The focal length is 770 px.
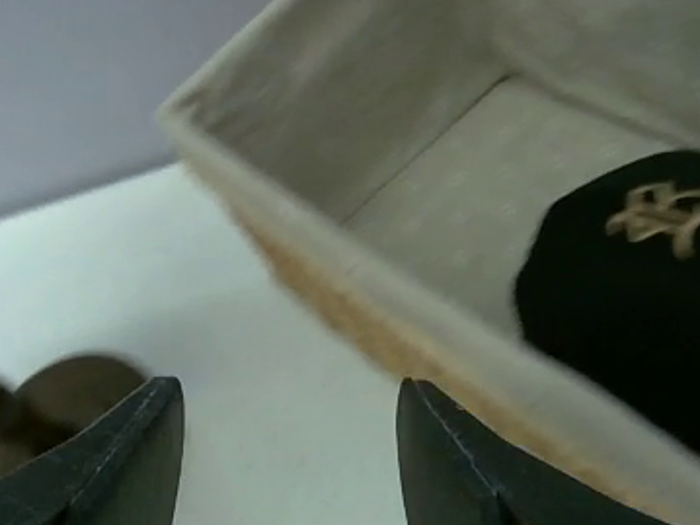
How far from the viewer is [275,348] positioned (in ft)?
1.738

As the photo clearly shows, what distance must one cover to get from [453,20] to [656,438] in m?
0.365

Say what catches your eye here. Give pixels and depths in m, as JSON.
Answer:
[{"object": "black cap", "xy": [683, 289], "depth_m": 0.332}]

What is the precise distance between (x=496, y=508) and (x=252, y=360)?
1.498ft

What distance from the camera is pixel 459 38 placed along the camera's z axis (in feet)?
1.803

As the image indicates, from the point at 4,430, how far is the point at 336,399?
0.206m

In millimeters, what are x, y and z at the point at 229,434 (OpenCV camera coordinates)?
(-80, 114, 503)

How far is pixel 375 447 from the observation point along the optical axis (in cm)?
46.8

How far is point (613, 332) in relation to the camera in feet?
1.148

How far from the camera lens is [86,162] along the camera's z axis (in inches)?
26.33

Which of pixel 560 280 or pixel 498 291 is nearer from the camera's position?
pixel 560 280

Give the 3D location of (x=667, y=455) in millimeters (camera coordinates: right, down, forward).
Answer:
(99, 60, 244)

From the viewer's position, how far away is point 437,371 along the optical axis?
14.90 inches

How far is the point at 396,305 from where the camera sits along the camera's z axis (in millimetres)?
321

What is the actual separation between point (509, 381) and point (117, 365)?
0.334m

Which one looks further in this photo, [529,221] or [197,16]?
[197,16]

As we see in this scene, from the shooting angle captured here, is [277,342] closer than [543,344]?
No

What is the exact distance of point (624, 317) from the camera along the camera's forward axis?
34.6cm
